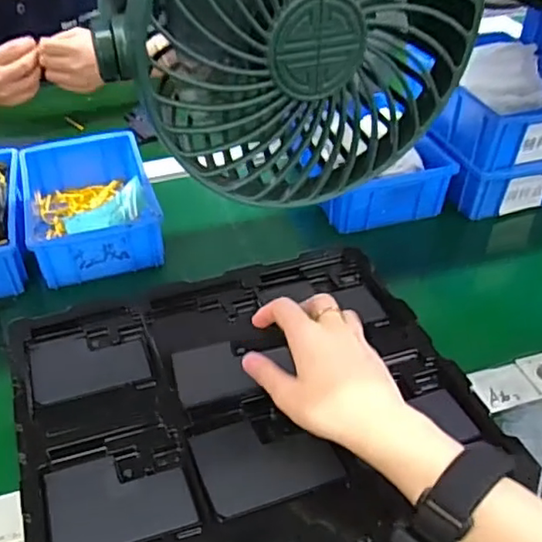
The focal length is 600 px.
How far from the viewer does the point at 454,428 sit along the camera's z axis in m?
0.427

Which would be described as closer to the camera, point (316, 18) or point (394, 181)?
point (316, 18)

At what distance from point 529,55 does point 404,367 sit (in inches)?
17.46

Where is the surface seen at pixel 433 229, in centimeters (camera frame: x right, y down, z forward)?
(18.6, -4.5, 72.6)

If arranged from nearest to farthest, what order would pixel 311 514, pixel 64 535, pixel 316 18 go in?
pixel 316 18 → pixel 64 535 → pixel 311 514

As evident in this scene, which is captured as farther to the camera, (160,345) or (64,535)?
(160,345)

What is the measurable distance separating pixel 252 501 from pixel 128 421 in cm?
11.0

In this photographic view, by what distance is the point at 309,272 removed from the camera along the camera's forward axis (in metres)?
0.560

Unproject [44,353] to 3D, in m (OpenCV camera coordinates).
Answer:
(-0.185, 0.068, 0.477)

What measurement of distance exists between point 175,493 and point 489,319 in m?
0.520

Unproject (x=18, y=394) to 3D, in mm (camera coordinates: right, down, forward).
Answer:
(-190, 93, 435)

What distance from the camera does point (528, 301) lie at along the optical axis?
0.765 metres

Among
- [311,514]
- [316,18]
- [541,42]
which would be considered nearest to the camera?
[316,18]

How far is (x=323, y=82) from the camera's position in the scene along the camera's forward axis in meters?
0.204

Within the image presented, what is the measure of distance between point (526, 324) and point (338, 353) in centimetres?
47.0

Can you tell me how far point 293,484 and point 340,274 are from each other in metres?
0.222

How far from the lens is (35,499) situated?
1.199ft

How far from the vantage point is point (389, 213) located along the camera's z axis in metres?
0.687

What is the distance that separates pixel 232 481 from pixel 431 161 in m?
0.452

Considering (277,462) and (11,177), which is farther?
(11,177)

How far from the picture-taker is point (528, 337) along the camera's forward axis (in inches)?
30.08

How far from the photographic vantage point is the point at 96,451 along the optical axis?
401 millimetres

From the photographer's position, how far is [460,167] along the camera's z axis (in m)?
0.687
